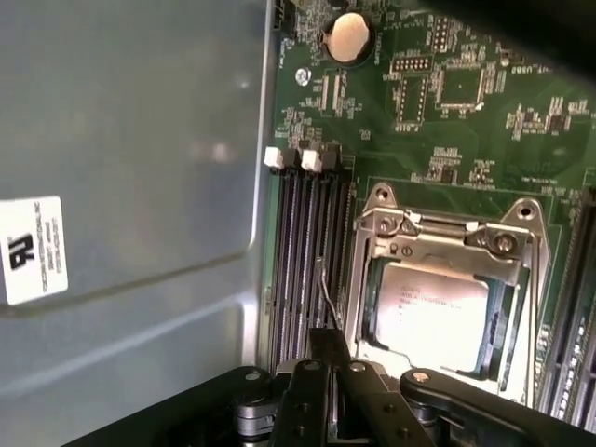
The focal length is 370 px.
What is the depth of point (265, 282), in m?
0.202
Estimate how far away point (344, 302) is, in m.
0.178
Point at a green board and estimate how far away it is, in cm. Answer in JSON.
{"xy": [472, 128], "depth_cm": 14.3}
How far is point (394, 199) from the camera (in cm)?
16.1
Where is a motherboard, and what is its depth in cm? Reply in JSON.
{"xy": [431, 154], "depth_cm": 15.2}
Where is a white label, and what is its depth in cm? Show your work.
Location: (32, 232)
Edges: (28, 198), (36, 298)
Apparent size = sqrt((36 - 28)^2 + (298 - 198)^2) = 100 px
Physical size ≈ 3.0 cm
Distance = focal length * physical size / apparent size = 370 * 3.0 / 100 = 11.1 cm
